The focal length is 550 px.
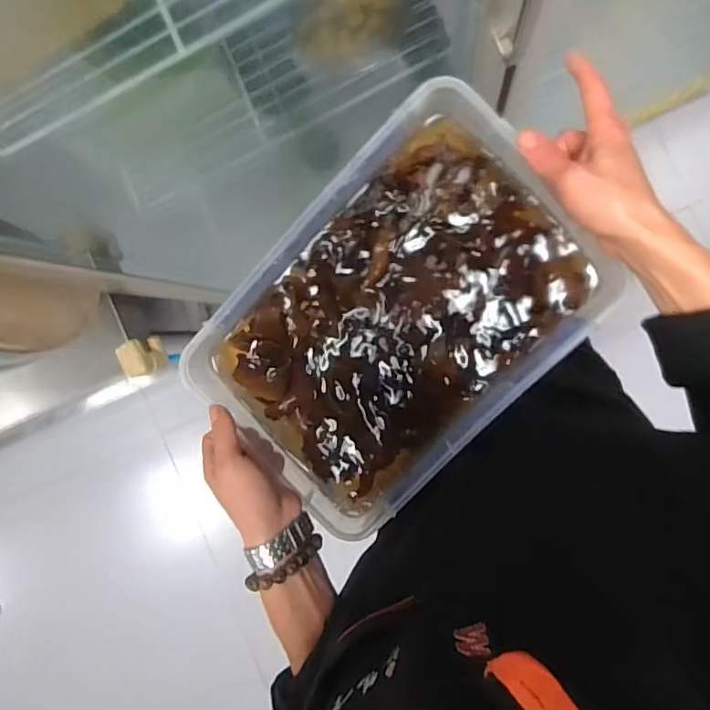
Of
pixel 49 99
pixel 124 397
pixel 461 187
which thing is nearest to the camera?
pixel 461 187

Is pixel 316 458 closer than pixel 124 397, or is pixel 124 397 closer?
pixel 316 458

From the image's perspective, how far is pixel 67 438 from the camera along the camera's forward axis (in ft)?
6.57

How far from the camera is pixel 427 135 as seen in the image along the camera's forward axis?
0.55 m

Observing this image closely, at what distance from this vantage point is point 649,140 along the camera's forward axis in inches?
58.25

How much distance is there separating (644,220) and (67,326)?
0.62 m

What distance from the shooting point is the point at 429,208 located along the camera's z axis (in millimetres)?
519

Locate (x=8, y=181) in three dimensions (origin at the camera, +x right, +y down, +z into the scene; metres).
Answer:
(-0.417, -0.209, 0.664)

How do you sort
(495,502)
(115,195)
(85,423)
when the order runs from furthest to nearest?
1. (85,423)
2. (115,195)
3. (495,502)

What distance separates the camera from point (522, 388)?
48.6cm

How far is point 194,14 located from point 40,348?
0.39m

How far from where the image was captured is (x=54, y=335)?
64.7 cm

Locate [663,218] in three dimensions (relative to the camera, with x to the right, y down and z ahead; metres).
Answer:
(0.220, -0.098, 0.395)

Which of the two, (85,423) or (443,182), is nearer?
(443,182)

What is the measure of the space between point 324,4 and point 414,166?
0.37 metres

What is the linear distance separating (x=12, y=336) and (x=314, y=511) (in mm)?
368

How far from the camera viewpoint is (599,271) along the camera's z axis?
19.75 inches

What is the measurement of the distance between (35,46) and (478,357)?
529mm

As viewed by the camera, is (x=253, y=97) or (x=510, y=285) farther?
(x=253, y=97)

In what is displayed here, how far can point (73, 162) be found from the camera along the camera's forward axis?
72.6cm

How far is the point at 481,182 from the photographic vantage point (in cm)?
51.1

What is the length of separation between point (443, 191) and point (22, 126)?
0.43m

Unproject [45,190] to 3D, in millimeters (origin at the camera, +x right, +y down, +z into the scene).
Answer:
(-401, -213, 714)
